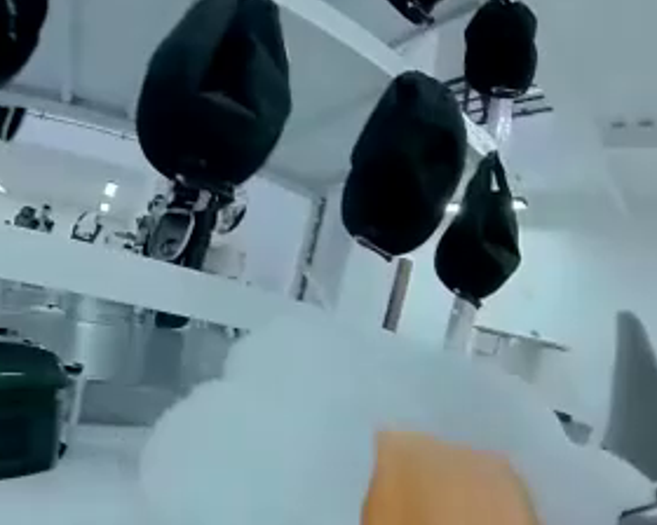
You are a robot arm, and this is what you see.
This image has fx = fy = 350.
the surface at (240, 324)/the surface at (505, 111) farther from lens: the surface at (505, 111)
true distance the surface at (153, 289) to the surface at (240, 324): 10.6cm
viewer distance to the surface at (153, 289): 33.0cm
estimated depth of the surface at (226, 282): 38.1cm
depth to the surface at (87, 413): 72.3cm
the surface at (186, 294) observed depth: 35.1cm
